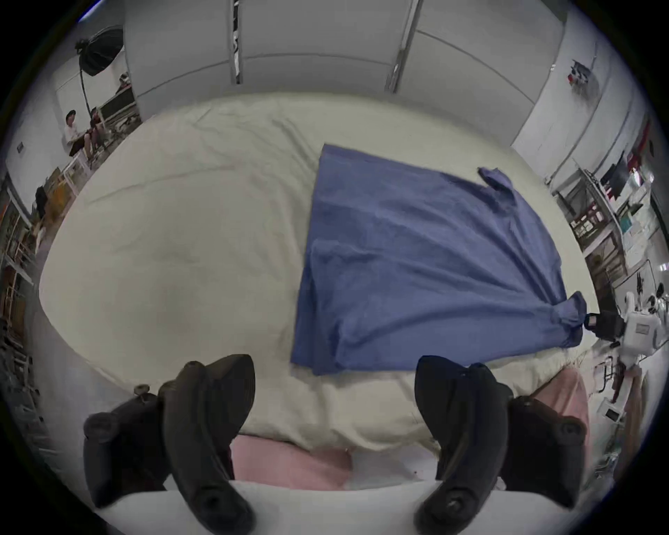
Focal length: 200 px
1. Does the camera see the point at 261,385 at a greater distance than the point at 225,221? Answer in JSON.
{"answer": false}
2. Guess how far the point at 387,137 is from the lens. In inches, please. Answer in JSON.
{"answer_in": 15.1}
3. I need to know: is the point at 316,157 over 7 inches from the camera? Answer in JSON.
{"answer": true}
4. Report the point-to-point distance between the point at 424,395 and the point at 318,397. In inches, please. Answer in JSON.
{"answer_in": 5.0}
